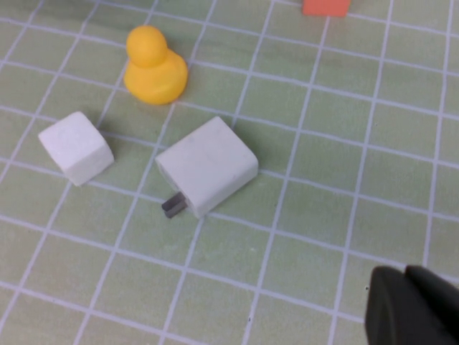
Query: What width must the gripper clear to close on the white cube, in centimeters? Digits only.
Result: 3.5
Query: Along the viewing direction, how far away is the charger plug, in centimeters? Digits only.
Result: 28.5
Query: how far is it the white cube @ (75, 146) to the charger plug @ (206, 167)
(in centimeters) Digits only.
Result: 9.0
